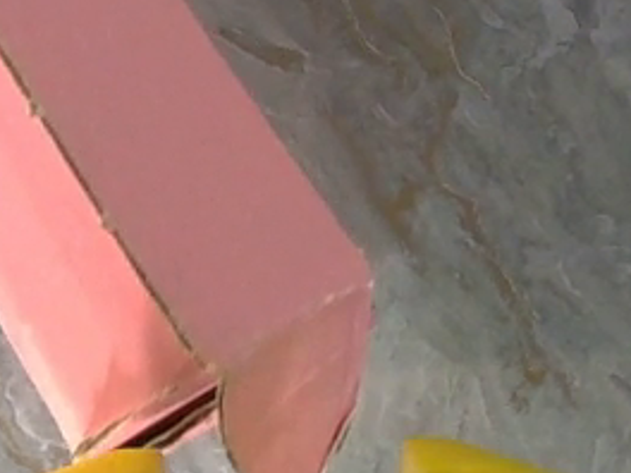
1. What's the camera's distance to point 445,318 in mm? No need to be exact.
230
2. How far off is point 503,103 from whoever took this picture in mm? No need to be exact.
230
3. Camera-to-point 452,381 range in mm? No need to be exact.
229
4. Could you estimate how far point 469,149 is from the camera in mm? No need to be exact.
230
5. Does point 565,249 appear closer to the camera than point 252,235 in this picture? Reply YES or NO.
NO.
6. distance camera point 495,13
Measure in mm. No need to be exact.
231
